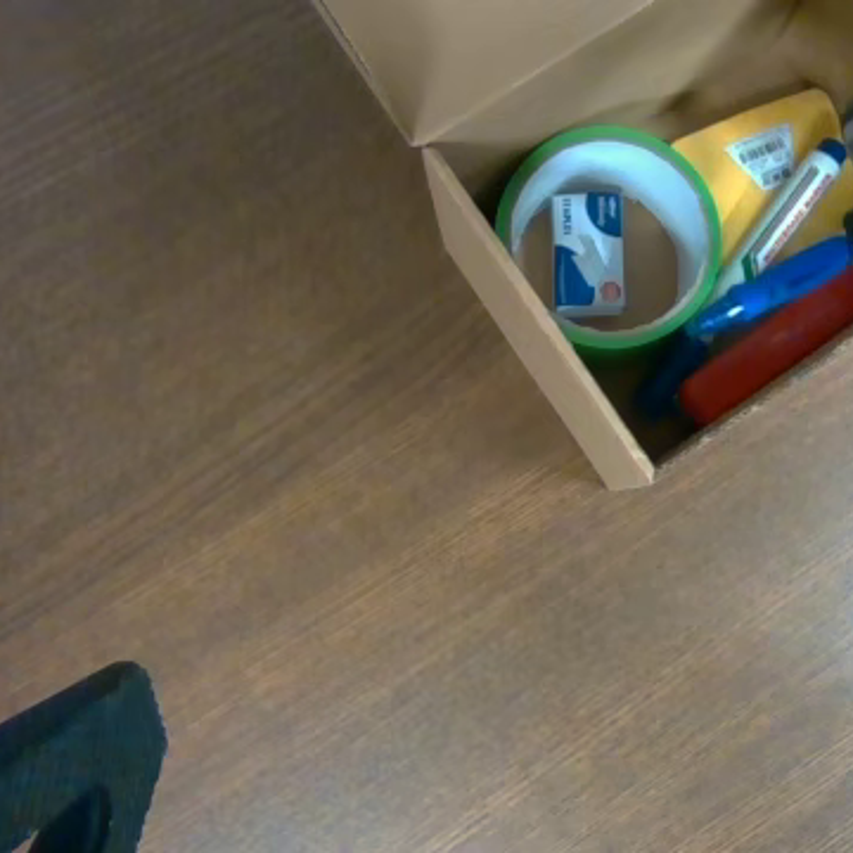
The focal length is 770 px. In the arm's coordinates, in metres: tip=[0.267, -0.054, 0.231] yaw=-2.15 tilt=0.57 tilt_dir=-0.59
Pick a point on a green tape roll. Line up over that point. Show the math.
Green tape roll: at (603, 155)
Where the gripper would land: (533, 567)
Offset right in the image: about 0.025 m
Offset up in the image: about 0.168 m
Image right, in the arm's axes = (cos(yaw), sin(yaw)) = (cos(-2.15), sin(-2.15)) = (-0.547, -0.837)
Image up, in the arm's axes = (-sin(yaw), cos(yaw)) = (0.837, -0.547)
Move = offset right * image right + offset up * image up = 0.025 * (-0.547, -0.837) + 0.168 * (0.837, -0.547) = (0.127, -0.113) m
New position = tip + move = (0.267, -0.054) + (0.127, -0.113) = (0.394, -0.167) m
Distance to move = sqrt(0.127^2 + (-0.113)^2) = 0.170 m
Lined up before moving (within 0.02 m)? 0.170 >= 0.02, so no
